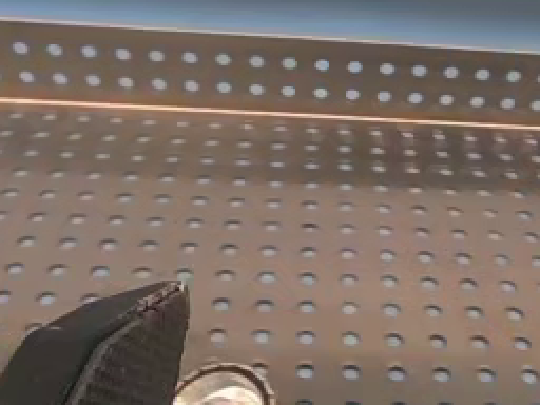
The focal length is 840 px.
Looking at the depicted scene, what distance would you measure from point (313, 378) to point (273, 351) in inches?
0.73

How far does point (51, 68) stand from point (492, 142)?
21.6 cm

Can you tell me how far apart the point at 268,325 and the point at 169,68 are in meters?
0.156

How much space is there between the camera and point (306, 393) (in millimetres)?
280

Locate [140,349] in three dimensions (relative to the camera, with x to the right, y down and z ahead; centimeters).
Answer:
(-1.3, 1.5, 8.8)

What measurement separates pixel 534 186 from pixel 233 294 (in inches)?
6.09

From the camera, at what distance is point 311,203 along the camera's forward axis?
368mm

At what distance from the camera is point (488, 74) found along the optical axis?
0.398 metres

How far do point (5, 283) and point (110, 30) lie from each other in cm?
13.2

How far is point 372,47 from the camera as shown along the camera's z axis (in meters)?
0.390

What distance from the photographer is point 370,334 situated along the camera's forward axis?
0.994ft

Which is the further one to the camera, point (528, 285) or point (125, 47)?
point (125, 47)

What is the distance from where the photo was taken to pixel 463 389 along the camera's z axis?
0.924 feet

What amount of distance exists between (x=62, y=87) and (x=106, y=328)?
35.3cm

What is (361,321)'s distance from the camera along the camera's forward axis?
30.8cm

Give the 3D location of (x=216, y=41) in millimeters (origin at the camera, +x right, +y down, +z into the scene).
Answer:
(-24, -75, 395)

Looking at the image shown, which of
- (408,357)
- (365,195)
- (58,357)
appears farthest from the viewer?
(365,195)

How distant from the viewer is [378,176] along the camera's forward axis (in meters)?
0.383

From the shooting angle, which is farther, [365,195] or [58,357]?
[365,195]

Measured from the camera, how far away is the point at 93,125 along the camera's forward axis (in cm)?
41.1

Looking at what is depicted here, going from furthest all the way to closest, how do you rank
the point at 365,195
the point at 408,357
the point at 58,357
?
the point at 365,195, the point at 408,357, the point at 58,357

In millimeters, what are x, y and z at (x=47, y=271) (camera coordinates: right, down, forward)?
(-83, 26, 329)

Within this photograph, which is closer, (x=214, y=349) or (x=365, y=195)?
(x=214, y=349)
